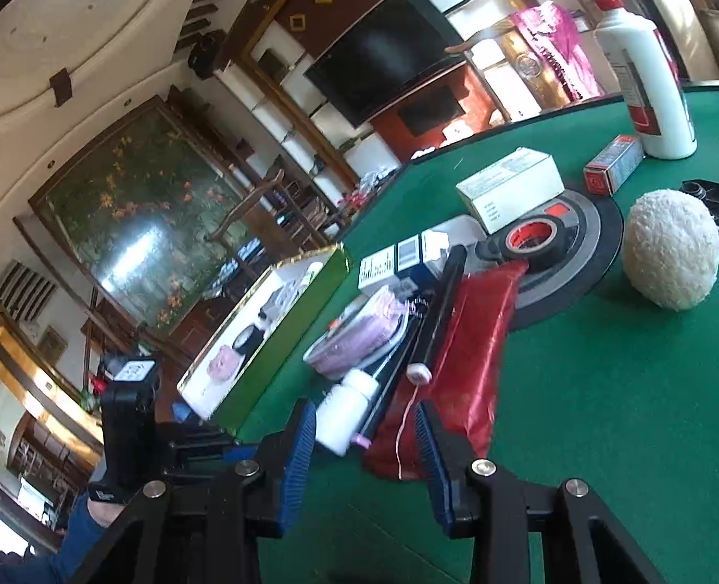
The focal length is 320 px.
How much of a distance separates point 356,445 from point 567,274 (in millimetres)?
197

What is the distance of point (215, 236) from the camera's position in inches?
47.84

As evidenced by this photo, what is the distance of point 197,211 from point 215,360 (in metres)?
3.096

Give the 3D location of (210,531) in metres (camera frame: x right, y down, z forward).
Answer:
(-0.032, 0.049, 0.048)

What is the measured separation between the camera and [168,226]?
2811 millimetres

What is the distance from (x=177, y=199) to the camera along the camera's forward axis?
2872 mm

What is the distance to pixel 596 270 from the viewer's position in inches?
7.00

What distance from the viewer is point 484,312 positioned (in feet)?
0.633

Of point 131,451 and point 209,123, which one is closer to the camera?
point 131,451

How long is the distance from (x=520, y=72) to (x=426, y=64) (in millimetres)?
1232

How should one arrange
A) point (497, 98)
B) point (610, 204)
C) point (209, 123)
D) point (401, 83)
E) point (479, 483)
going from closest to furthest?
1. point (479, 483)
2. point (610, 204)
3. point (497, 98)
4. point (401, 83)
5. point (209, 123)

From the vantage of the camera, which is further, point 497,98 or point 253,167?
point 253,167

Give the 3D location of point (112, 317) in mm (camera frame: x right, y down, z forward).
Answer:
(-2413, 183, 2451)

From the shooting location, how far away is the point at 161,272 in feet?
9.013

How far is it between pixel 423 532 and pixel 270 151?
3.760m

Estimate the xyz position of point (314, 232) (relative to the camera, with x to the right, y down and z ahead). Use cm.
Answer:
(-22.0, -29.0, 154.0)

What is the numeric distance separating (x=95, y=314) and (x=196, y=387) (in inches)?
111.97

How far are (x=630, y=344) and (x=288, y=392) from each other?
315mm

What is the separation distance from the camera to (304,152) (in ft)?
10.043

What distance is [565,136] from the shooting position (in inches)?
14.12

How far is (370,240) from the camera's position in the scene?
530 millimetres

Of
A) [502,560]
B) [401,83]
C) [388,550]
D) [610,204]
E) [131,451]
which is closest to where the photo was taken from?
[502,560]

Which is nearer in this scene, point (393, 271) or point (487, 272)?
point (487, 272)
